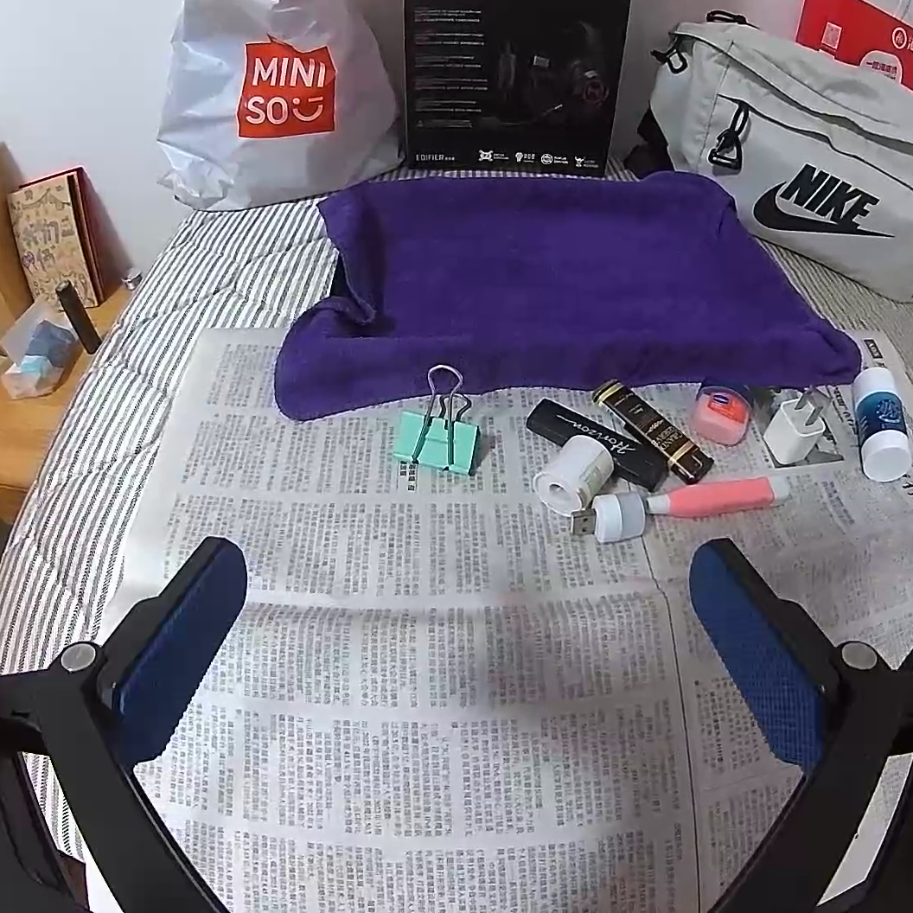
Q: Dragging the mouse pointer from the blue-white bottle located at [879, 420] to the green binder clip located at [435, 439] in this image, which way would it move, left or right? Return JSON.
A: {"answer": "left"}
Q: A horizontal scan of the image sees the pink pen-like tube located at [723, 495] before the blue-white bottle located at [879, 420]. At which edge, left or right, does the scan finish? Return JSON.
A: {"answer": "right"}
Q: Compared with the grey Nike pouch located at [823, 161], does the blue-white bottle located at [879, 420] have more room between it and the photo's top edge? Return JSON.
A: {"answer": "yes"}
